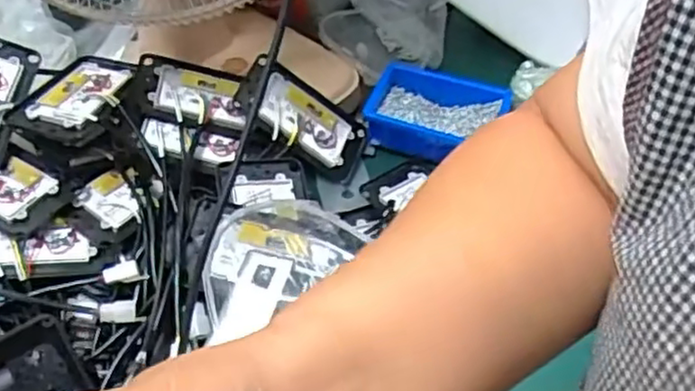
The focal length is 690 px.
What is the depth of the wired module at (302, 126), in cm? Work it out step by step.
Opposite edges: (242, 80), (355, 161)
True size ~ 15.9 cm
Size in pixels = sqrt((355 - 242)**2 + (161 - 80)**2) = 139 px
Distance from the camera = focal length * true size / size in pixels = 690 * 15.9 / 139 = 78.9 cm
